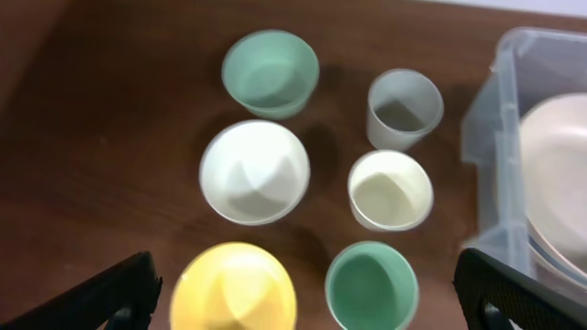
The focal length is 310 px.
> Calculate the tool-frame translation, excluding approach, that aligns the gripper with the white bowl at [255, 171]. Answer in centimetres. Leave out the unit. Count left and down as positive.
[6.9, 11.9]
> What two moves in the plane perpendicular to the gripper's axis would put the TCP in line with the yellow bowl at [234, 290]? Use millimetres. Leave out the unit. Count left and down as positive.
[84, 213]
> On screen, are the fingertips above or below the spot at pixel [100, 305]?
Above.
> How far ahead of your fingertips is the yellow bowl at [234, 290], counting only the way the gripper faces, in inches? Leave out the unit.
6.9
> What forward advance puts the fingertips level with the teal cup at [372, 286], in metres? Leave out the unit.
0.168
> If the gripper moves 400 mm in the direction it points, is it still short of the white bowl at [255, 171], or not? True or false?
False.
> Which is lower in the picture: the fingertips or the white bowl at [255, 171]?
The fingertips.
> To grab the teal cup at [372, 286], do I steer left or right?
right
